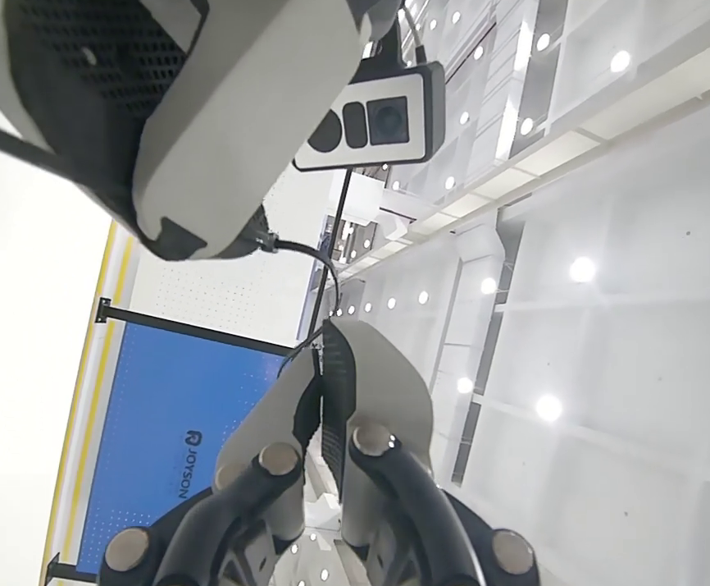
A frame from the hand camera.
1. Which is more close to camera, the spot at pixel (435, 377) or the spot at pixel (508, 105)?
The spot at pixel (508, 105).
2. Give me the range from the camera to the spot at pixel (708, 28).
Approximately 7.1 feet.
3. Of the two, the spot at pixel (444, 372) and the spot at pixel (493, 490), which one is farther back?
The spot at pixel (444, 372).
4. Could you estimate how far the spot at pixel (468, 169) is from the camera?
Approximately 12.3 feet.
